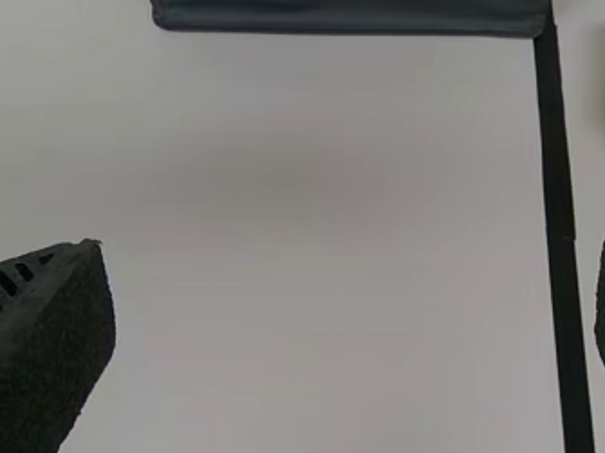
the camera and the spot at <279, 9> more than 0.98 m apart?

No

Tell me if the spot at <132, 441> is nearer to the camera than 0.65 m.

Yes

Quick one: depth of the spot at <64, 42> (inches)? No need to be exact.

The camera is 22 in from the spot at <64, 42>.

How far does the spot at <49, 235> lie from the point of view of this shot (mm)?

Depth: 501 mm.

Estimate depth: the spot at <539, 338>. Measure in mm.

Estimated at 430 mm.

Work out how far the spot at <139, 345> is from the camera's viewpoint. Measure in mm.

Maybe 460 mm.

